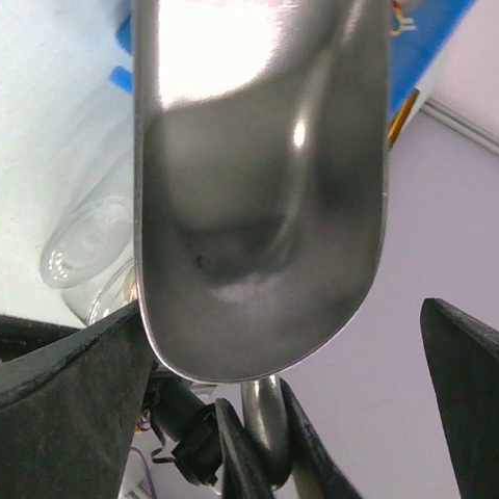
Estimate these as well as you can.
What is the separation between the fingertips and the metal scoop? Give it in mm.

Around 52 mm to the metal scoop.

